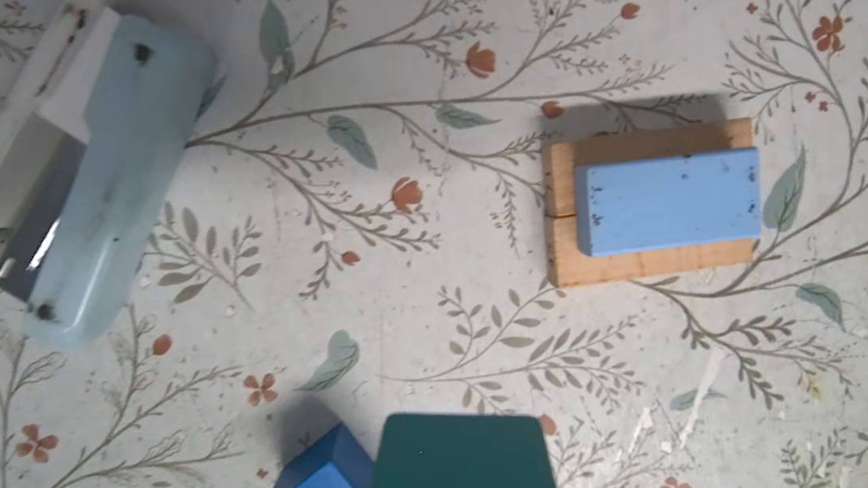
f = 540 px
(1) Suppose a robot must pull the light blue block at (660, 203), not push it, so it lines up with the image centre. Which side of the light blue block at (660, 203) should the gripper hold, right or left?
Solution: left
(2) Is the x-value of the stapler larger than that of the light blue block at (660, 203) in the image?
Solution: no
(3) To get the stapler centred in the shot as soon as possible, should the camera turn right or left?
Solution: left
